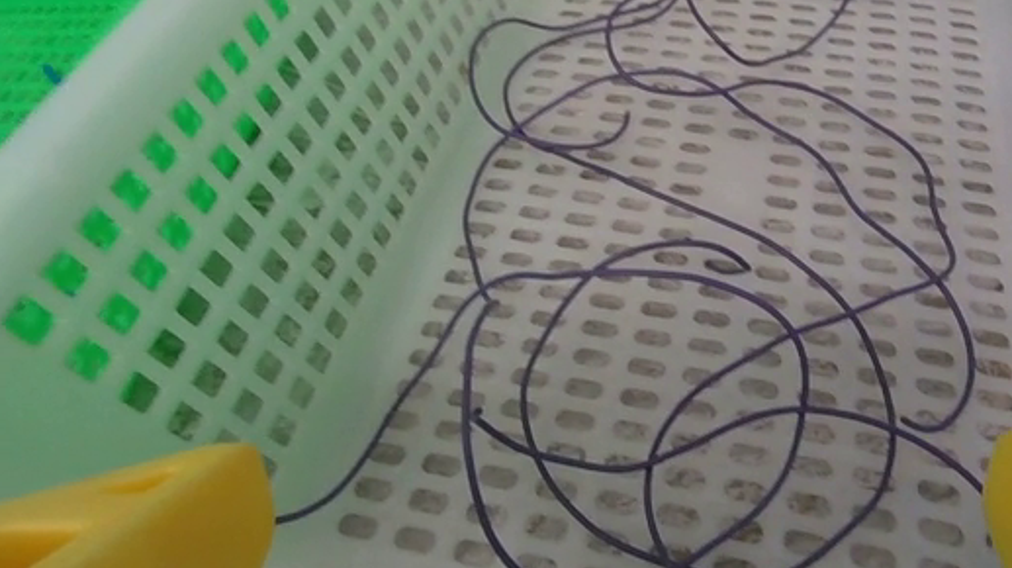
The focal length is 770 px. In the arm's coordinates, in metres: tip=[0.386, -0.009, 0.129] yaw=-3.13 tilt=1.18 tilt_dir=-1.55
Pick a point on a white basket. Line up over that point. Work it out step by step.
White basket: pixel (284, 106)
Where the gripper would land: below the picture
Offset right in the picture ≈ -0.089 m
Offset up in the picture ≈ 0.113 m
Picture right, in the arm's axes = (cos(yaw), sin(yaw)) = (cos(-3.13), sin(-3.13)) = (-1.000, -0.012)
Picture up, in the arm's axes = (-sin(yaw), cos(yaw)) = (0.012, -1.000)
Move = offset right × picture right + offset up × picture up = -0.089 × (-1.000, -0.012) + 0.113 × (0.012, -1.000) = (0.090, -0.112) m
New position = tip + move = (0.386, -0.009) + (0.090, -0.112) = (0.476, -0.121) m
Length of the move = √(0.090² + (-0.112)²) = 0.144 m
Already lined up (within 0.02 m)? 0.144 ≥ 0.02, so no
